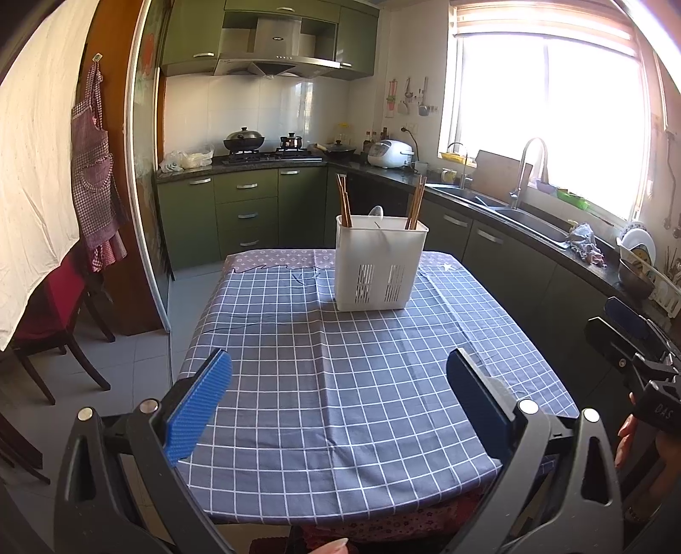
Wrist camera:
Is the white plastic utensil basket located at (377, 252) less than 7 centimetres wide? (yes/no)
Answer:
No
Image-space vertical direction of the white plastic utensil basket located at (377, 252) relative to the cloth located at (339, 420): up or down?
Answer:
Up
